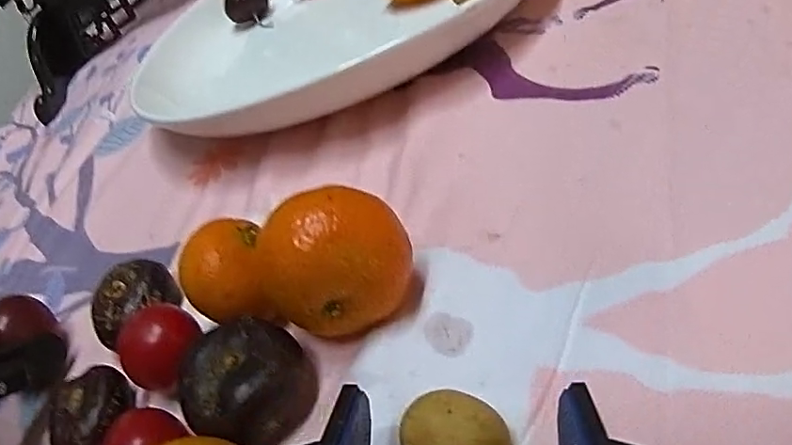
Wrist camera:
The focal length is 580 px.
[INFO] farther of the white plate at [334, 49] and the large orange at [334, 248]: the white plate
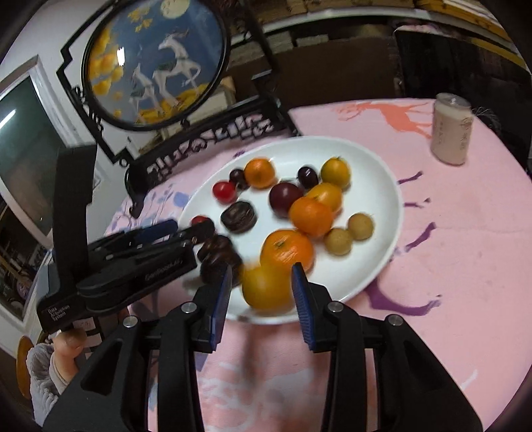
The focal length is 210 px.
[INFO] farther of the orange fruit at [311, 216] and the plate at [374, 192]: the plate
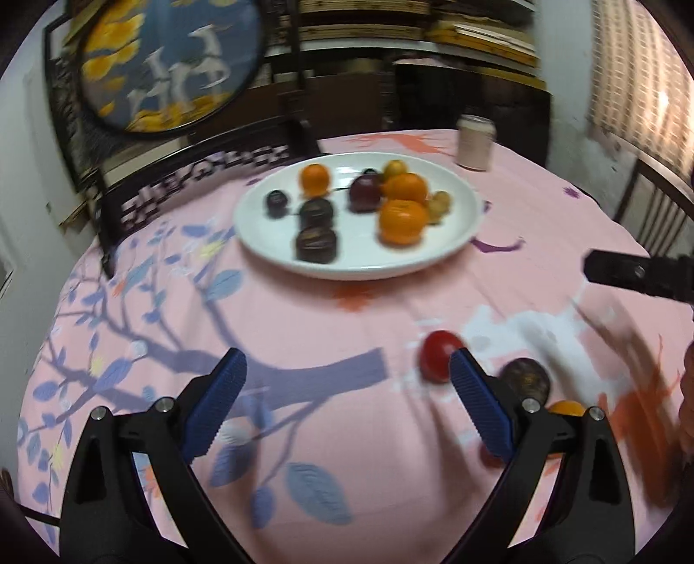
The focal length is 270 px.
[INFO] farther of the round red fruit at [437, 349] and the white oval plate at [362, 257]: the white oval plate
